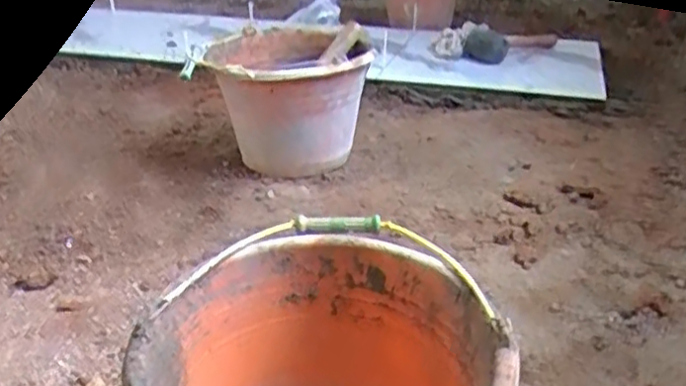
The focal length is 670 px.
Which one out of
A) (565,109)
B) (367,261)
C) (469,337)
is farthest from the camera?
(565,109)

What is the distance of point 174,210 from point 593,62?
33.64 inches

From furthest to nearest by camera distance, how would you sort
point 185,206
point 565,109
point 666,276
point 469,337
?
point 565,109
point 185,206
point 666,276
point 469,337

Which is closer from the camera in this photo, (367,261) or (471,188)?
(367,261)

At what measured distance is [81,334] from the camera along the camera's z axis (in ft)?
2.50

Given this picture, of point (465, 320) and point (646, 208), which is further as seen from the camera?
point (646, 208)

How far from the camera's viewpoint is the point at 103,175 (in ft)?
3.62

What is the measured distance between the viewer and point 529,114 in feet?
4.20

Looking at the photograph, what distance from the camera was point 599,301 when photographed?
0.84m

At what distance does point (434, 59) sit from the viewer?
153.1cm

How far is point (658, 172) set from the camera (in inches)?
44.17

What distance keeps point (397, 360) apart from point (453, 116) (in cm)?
81.7

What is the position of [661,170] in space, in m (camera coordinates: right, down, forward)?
(0.534, -0.037, 1.130)

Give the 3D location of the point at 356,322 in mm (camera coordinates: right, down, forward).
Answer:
(12, 119, 623)

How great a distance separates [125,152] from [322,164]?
0.38 m

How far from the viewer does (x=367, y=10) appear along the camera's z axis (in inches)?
78.92

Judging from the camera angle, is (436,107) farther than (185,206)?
Yes

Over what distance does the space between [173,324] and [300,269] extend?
13.1 centimetres

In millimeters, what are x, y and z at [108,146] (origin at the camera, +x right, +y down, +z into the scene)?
(-425, -83, 1222)

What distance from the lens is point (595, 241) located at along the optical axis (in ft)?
3.08

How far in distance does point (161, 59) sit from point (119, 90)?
0.504 ft

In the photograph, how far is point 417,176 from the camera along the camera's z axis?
3.557 ft

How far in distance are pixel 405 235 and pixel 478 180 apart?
1.774 ft
